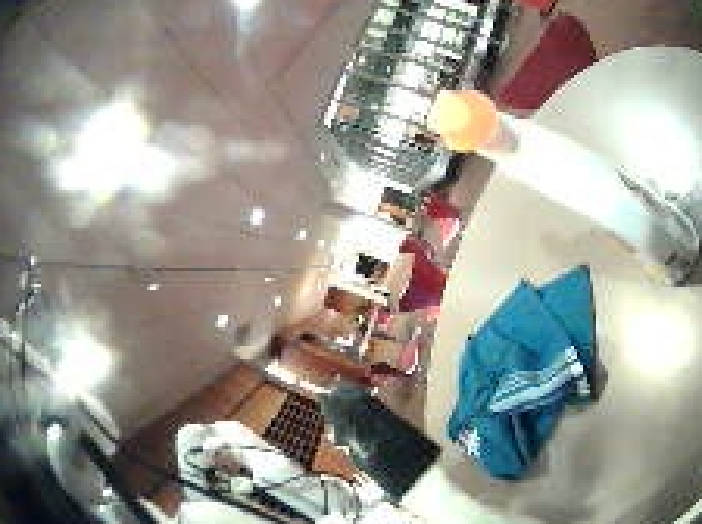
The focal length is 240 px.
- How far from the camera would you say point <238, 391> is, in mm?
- around 3793mm
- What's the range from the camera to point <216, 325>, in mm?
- around 3493mm
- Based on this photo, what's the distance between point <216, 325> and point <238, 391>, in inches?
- around 51.2in
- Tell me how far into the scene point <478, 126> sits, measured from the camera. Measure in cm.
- around 9.9cm
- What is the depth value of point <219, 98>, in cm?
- around 213.0cm
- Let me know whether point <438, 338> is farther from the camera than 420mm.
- yes
